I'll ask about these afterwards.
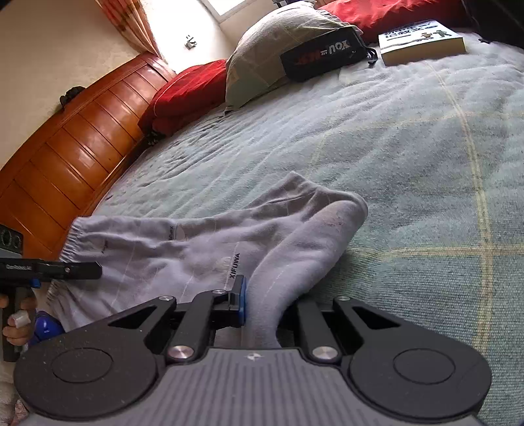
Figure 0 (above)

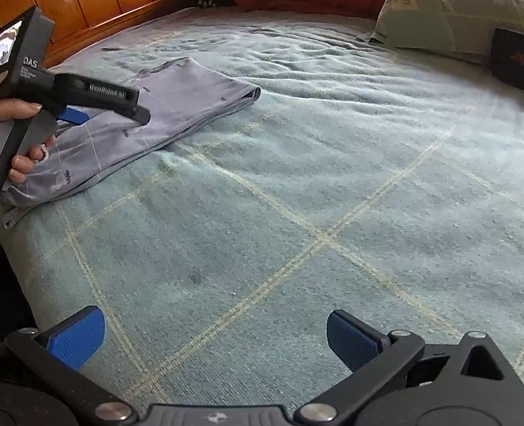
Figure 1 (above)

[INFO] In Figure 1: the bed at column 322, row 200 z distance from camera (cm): 27.2
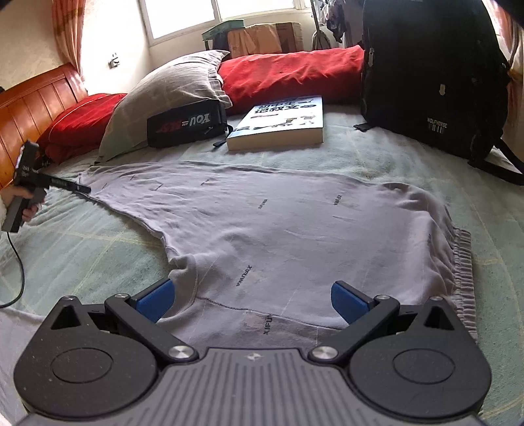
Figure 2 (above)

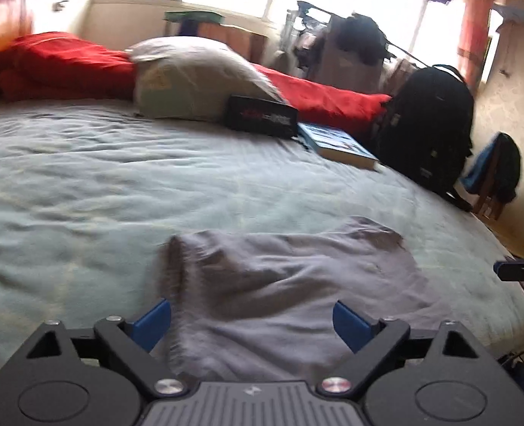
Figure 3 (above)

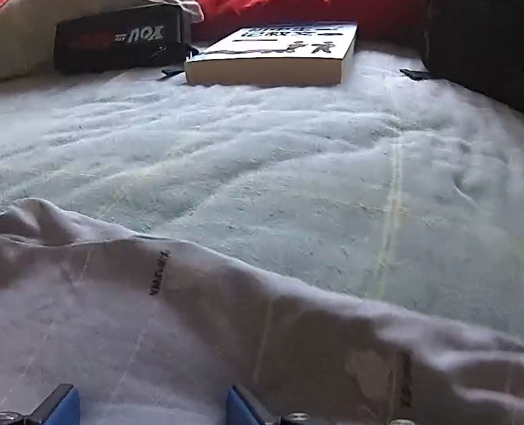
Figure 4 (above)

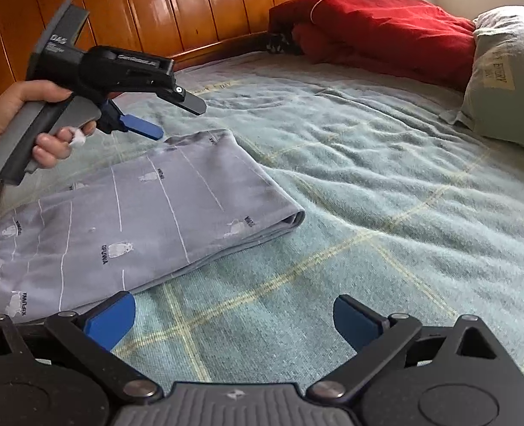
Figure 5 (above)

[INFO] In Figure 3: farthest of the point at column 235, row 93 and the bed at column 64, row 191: point at column 235, row 93
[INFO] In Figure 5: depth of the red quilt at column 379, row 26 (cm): 58.8
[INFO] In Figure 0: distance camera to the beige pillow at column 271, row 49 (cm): 53.0
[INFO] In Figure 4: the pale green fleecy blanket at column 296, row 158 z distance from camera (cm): 32.0
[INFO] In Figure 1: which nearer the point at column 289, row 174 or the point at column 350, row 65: point at column 289, row 174
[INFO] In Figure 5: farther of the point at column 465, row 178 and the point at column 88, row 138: point at column 88, row 138
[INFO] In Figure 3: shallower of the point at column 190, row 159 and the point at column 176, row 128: point at column 190, row 159
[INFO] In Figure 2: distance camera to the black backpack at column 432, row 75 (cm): 30.1
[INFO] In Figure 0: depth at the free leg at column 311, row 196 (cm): 16.5
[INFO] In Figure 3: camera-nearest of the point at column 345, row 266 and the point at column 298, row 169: point at column 345, row 266
